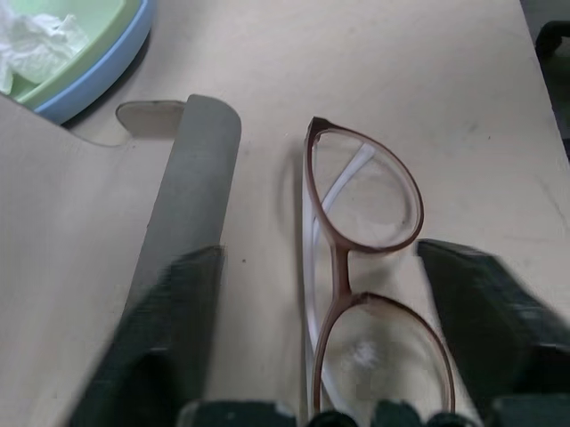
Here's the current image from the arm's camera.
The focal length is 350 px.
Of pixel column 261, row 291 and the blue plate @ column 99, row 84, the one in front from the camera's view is pixel column 261, row 291.
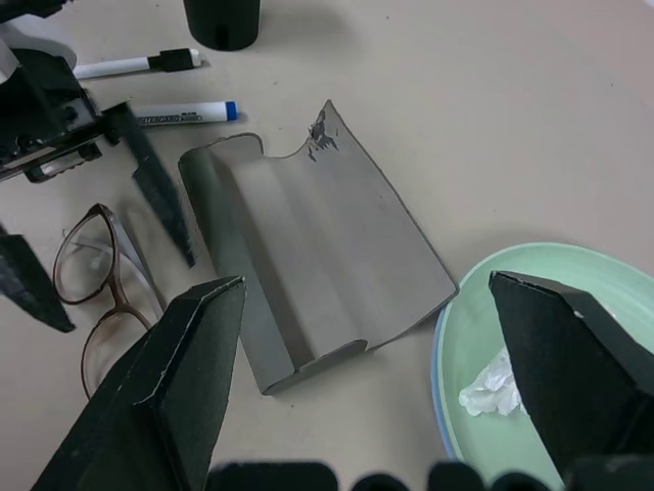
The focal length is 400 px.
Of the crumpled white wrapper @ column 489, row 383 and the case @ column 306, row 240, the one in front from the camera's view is the crumpled white wrapper.
